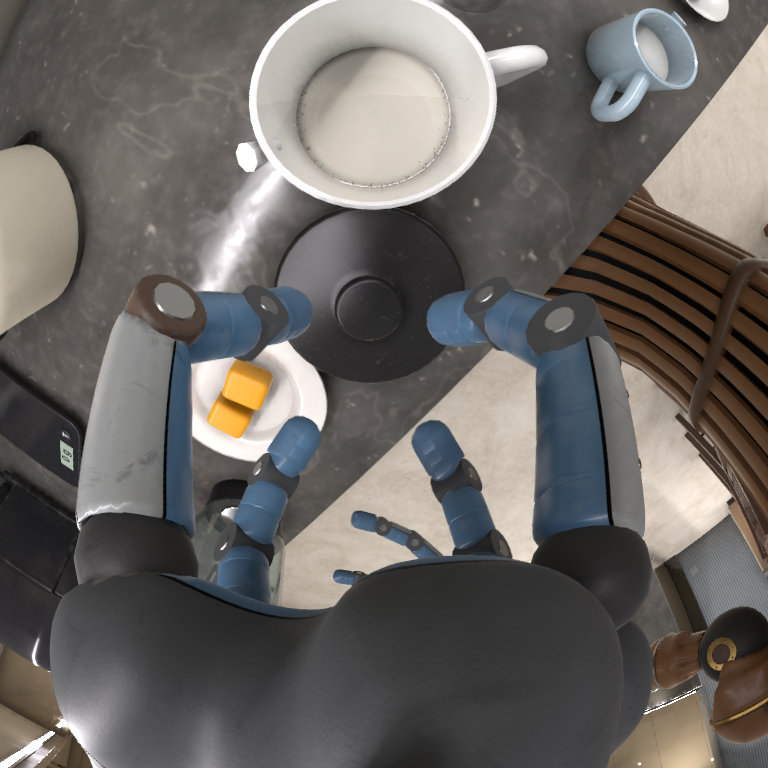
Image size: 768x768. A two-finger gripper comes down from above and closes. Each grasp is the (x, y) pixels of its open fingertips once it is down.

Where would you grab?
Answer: [[595, 13], [654, 108]]

